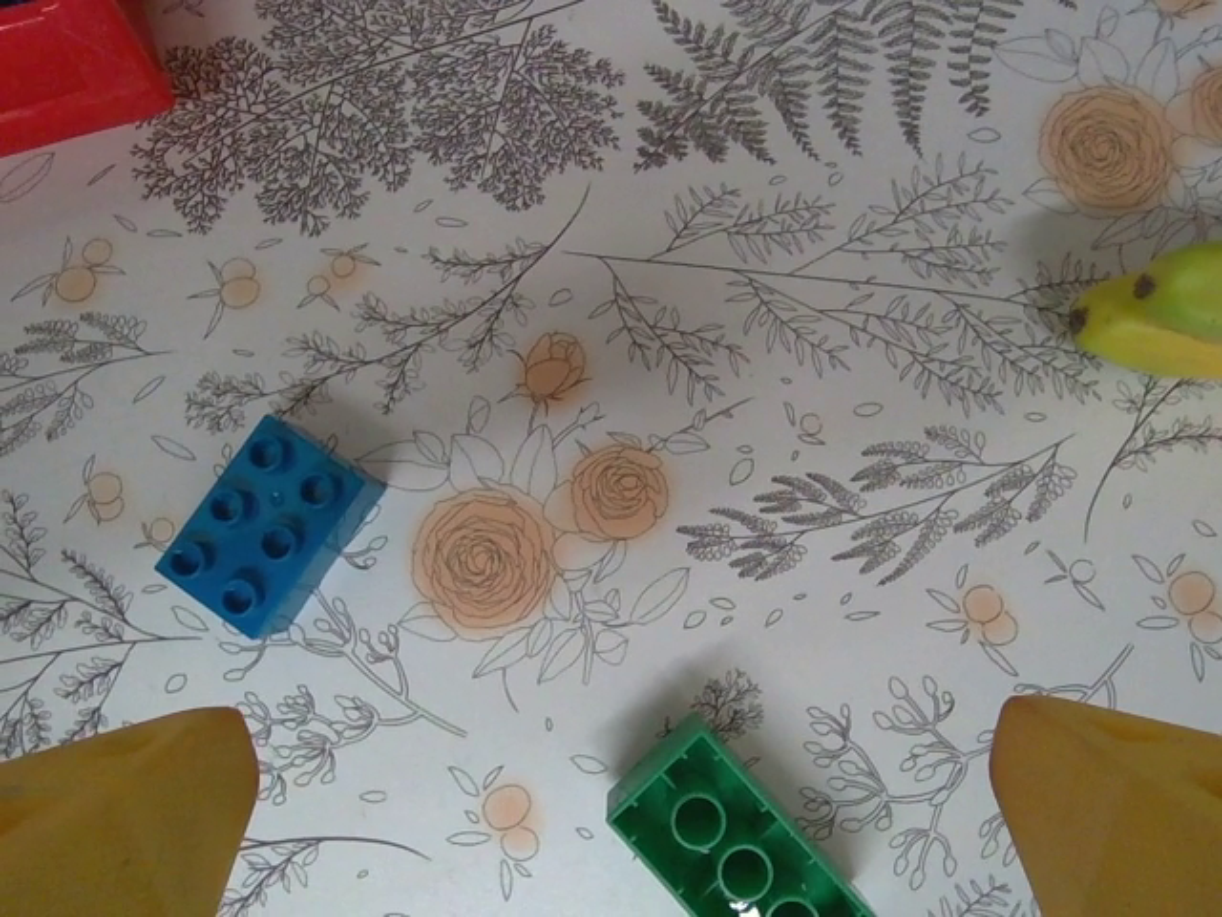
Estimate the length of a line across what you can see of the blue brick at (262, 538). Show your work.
Real size ≈ 4.8 cm
Edges: (211, 611), (326, 449)
Apparent size = √((326 - 211)² + (611 - 449)²) = 199 px
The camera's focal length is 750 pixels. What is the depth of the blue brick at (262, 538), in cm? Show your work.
Distance from the camera = focal length · real size / apparent size = 750 · 4.8 / 199 = 18.1 cm
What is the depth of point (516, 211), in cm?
21.5
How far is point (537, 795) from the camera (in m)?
0.197
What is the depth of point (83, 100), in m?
0.186
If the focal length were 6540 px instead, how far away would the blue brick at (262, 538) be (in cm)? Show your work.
Distance from the camera = focal length · real size / apparent size = 6540 · 4.8 / 199 = 157.7 cm
